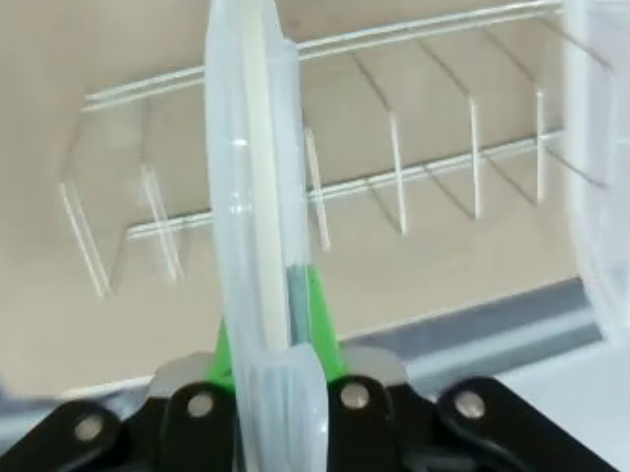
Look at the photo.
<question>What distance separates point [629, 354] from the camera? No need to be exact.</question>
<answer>166 centimeters</answer>
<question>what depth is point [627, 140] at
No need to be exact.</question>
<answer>29 centimeters</answer>
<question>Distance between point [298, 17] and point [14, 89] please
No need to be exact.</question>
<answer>17 centimeters</answer>
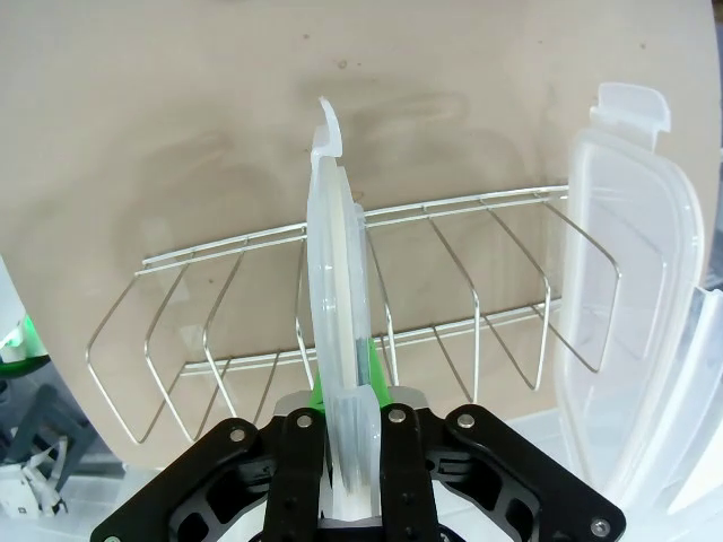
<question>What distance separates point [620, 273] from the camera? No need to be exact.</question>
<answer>17 centimeters</answer>
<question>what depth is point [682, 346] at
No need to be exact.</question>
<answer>11 centimeters</answer>
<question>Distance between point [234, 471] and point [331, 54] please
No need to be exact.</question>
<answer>21 centimeters</answer>
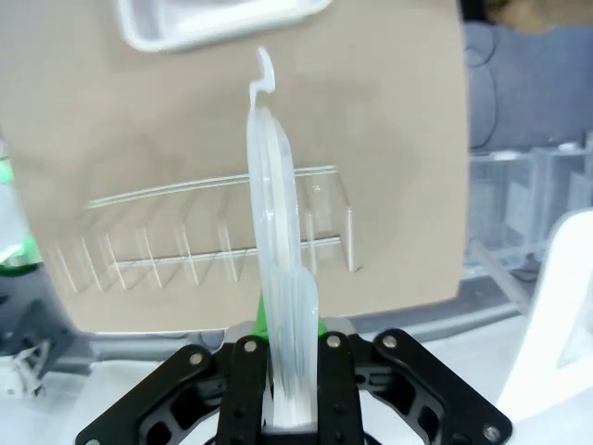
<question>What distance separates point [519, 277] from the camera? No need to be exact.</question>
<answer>157 centimeters</answer>
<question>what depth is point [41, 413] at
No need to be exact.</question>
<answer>131 centimeters</answer>
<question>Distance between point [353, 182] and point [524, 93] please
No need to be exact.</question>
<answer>131 centimeters</answer>
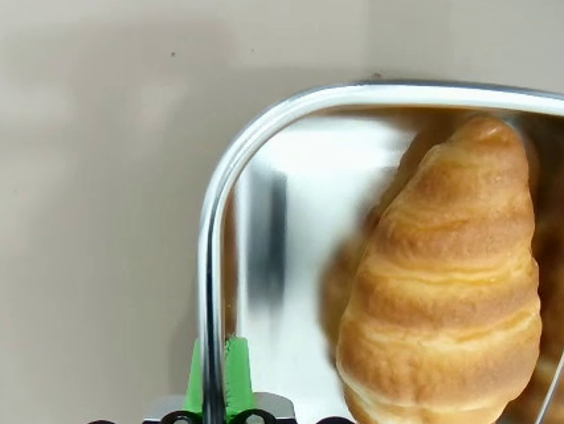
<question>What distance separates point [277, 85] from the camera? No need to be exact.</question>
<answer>16 centimeters</answer>
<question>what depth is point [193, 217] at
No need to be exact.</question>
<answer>17 centimeters</answer>
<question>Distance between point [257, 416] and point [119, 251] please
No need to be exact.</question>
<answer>9 centimeters</answer>
